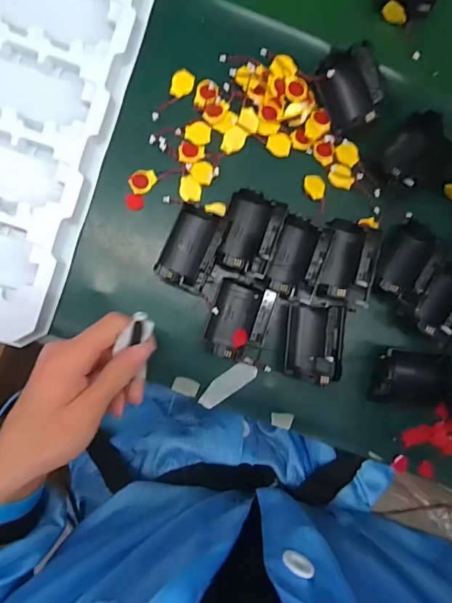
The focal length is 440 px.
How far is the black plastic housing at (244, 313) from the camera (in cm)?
41.3
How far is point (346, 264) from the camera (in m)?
0.40
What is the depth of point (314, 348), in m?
0.40
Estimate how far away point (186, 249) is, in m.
0.39
